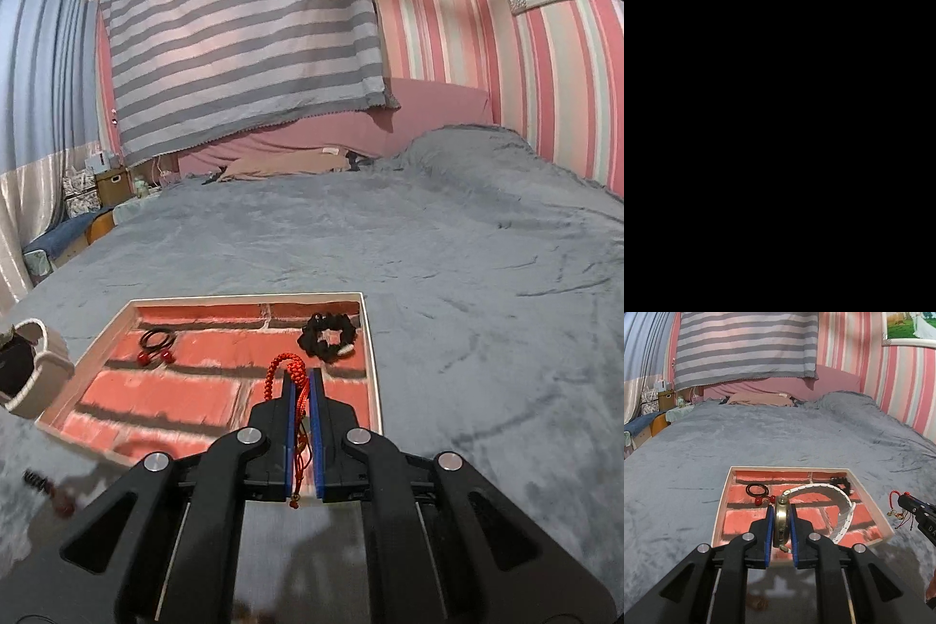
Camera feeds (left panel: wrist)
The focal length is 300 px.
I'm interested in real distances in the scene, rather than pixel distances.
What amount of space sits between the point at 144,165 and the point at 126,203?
0.316m

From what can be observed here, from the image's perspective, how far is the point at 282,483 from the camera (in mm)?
63

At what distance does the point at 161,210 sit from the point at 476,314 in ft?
3.559

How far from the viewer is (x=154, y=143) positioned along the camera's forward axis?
1.471 m

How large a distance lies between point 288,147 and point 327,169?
38.7 centimetres

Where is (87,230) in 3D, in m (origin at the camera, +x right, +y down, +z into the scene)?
(-1.449, -0.520, 1.468)

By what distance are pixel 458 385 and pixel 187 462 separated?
0.887 feet

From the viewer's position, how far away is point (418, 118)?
4.498ft

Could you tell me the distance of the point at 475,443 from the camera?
0.686 feet

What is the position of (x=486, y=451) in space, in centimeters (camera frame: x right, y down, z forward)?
(14.9, 11.8, 20.0)

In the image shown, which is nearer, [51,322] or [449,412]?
[449,412]

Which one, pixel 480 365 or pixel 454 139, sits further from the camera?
pixel 454 139

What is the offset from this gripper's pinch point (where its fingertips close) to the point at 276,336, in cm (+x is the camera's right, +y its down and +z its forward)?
(-3.7, -0.4, 21.8)

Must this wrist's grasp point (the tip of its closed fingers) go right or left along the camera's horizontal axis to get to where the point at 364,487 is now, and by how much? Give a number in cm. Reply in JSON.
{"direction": "right", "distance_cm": 1.9}

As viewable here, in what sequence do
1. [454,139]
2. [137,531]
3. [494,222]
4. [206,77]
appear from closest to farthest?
[137,531]
[494,222]
[454,139]
[206,77]

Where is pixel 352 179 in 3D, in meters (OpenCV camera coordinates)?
(0.168, -0.541, 1.120)

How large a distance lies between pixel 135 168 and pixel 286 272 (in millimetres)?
1954

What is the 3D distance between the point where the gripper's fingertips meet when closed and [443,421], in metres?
0.175

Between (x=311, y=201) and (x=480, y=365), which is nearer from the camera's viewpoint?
(x=480, y=365)

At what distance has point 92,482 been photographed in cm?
18.1

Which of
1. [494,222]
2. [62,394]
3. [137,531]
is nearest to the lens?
[137,531]

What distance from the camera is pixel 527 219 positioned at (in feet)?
1.634

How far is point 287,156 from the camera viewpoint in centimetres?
144.9

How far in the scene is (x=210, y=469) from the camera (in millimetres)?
62

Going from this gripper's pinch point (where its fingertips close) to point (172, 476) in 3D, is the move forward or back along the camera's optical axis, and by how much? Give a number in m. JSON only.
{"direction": "back", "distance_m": 0.071}

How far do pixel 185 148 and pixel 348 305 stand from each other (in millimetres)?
1751

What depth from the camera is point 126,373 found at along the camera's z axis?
0.992 ft
